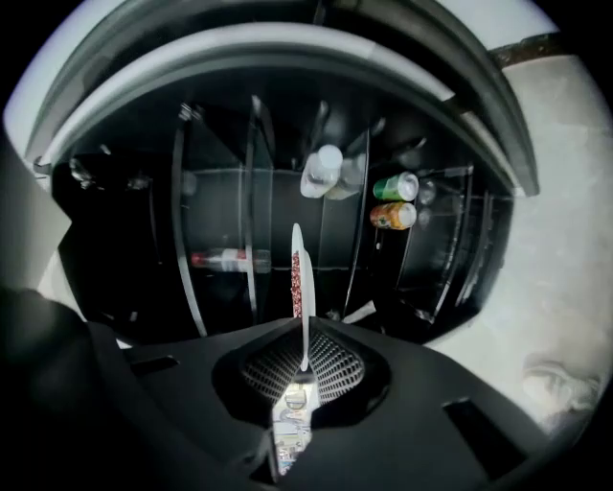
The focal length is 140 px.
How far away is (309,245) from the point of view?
1.354 ft

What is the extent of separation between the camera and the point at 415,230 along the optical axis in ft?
1.011

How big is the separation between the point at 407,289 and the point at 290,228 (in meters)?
0.369

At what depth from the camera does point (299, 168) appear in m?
0.337

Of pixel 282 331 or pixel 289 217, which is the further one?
pixel 289 217

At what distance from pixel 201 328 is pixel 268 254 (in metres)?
0.248

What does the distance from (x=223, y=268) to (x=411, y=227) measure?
0.488 metres

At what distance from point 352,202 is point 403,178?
0.491ft

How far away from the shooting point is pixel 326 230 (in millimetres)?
405

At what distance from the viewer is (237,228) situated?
376 mm

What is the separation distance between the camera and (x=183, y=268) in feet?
0.438

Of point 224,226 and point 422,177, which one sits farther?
point 224,226

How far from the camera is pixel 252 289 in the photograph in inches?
7.07

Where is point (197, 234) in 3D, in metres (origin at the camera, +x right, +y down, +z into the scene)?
(-0.323, -0.033, 0.366)

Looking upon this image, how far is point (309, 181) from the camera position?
0.884ft

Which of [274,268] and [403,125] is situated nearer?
[403,125]

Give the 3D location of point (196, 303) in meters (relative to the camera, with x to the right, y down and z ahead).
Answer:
(-0.139, 0.073, 0.149)
